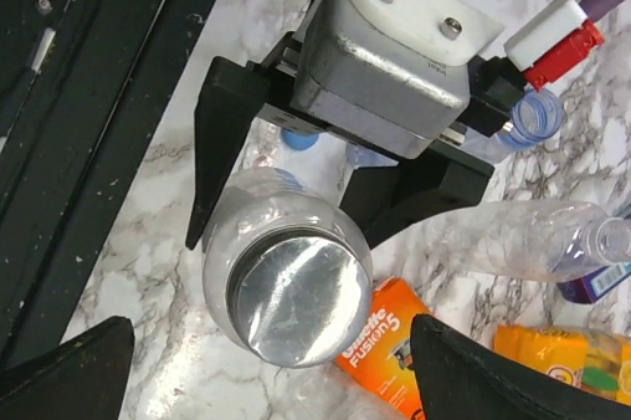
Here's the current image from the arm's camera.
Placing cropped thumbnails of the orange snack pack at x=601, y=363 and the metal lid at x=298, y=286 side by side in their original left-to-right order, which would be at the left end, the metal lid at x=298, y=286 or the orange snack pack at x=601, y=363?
the metal lid
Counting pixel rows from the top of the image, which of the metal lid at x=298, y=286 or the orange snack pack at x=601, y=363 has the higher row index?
the orange snack pack
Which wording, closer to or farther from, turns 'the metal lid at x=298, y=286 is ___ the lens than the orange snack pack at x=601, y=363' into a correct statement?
closer to
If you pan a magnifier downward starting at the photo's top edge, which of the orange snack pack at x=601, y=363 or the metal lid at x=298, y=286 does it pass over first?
the metal lid
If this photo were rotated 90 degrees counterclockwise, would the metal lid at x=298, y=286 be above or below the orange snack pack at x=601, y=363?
below
